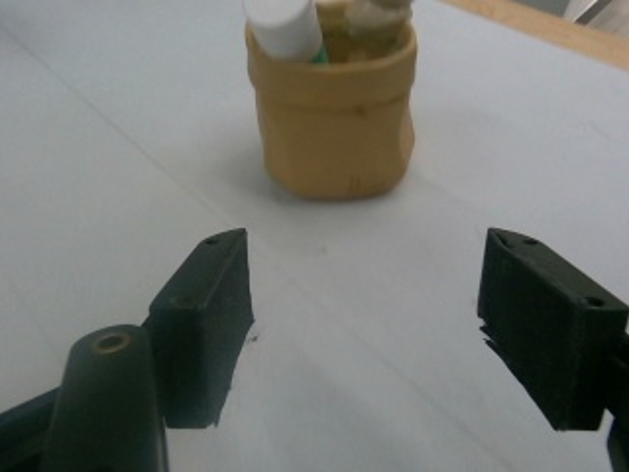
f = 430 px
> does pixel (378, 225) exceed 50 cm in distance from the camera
No.
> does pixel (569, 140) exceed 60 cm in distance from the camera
No.
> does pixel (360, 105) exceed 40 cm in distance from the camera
No.
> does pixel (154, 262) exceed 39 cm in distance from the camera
No.
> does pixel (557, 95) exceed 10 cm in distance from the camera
Yes.
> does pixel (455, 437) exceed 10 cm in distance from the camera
Yes.
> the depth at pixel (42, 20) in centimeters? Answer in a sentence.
The distance from the camera to pixel (42, 20) is 36.5 cm.
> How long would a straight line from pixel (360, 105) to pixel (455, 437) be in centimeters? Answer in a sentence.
A string stretched from pixel (360, 105) to pixel (455, 437) would measure 13.7 cm.
